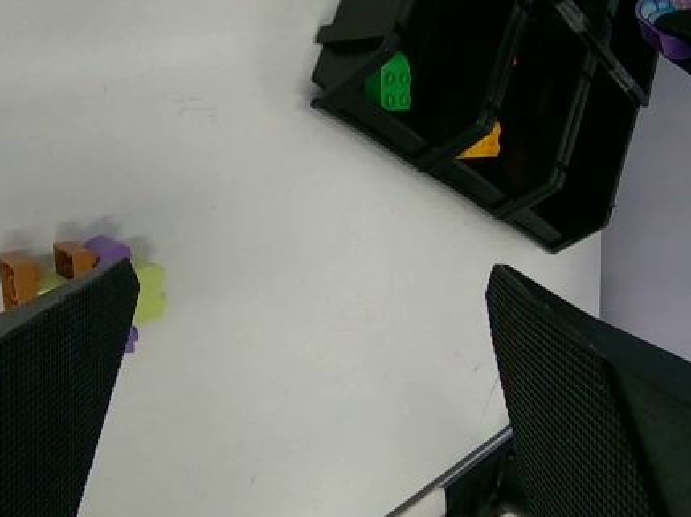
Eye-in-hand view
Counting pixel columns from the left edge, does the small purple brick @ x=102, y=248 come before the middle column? yes
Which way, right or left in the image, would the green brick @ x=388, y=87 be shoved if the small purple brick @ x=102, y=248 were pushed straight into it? right
